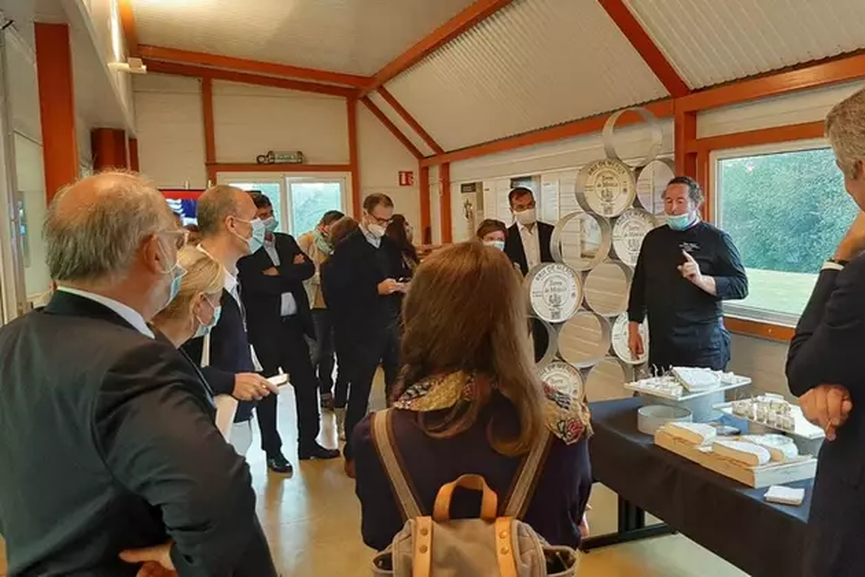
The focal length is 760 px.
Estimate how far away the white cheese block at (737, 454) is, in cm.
230.3
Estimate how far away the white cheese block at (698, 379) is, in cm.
300.0
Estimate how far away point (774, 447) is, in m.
2.32
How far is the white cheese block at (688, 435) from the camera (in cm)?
256.5
